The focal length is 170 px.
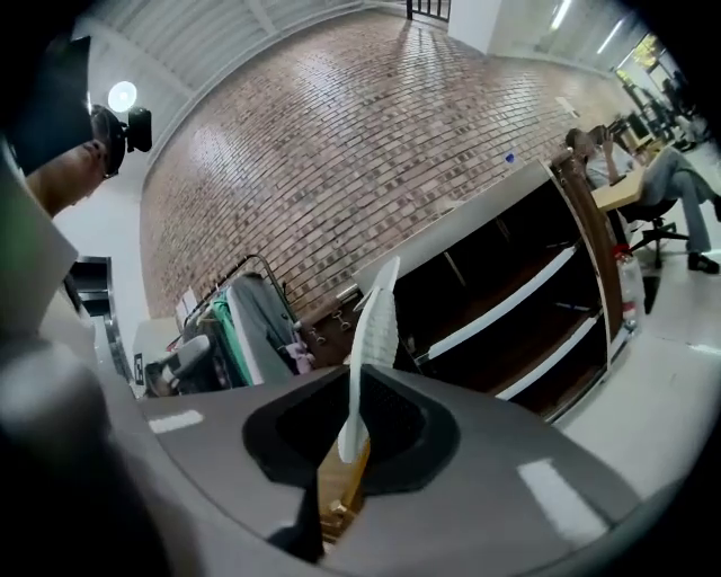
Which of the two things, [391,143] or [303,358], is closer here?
[303,358]

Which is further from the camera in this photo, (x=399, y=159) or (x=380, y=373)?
(x=399, y=159)

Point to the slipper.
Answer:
(372,326)

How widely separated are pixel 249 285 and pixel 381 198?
2.680ft

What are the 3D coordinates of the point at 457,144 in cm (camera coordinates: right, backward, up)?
(60.9, -80.3, 87.3)

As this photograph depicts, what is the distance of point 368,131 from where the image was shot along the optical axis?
2.974 ft

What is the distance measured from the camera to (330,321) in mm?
536

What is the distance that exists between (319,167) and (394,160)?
0.486 meters

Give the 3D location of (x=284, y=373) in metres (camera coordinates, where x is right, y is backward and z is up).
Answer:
(-0.273, -0.546, -0.321)

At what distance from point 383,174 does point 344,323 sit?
88.6 cm

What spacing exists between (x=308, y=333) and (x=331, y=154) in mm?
1095

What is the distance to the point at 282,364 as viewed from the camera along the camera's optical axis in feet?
1.845

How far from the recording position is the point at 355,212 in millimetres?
945

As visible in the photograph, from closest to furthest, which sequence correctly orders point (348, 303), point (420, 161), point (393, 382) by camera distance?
point (393, 382) → point (348, 303) → point (420, 161)

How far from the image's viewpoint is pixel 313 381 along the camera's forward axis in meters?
0.076

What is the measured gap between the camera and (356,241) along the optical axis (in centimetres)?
94.8

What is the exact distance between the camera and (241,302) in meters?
0.619

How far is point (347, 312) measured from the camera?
515 millimetres
